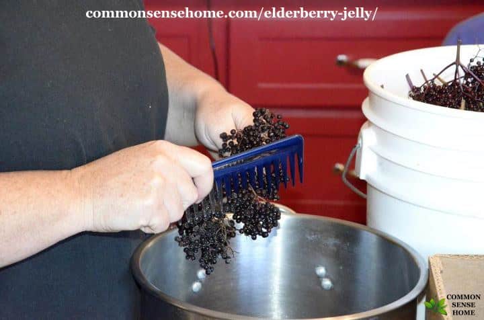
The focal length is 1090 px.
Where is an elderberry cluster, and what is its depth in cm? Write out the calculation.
Location: (236, 204)
Opposite edges: (202, 267), (278, 115)
Size in the image = sqrt((278 - 202)**2 + (267 - 115)**2) = 170 px
Physical size ~ 15.8 cm
Depth = focal length * physical size / size in the image = 1090 * 15.8 / 170 = 101.3 cm
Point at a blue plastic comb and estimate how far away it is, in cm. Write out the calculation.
Location: (254, 171)
Opposite edges: (185, 211), (302, 146)
Size in the image = sqrt((302 - 185)**2 + (211 - 146)**2) = 134 px
Physical size ~ 12.6 cm
Depth = focal length * physical size / size in the image = 1090 * 12.6 / 134 = 102.5 cm
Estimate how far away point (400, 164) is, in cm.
102.9
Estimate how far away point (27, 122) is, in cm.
102.8
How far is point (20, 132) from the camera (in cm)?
102.7
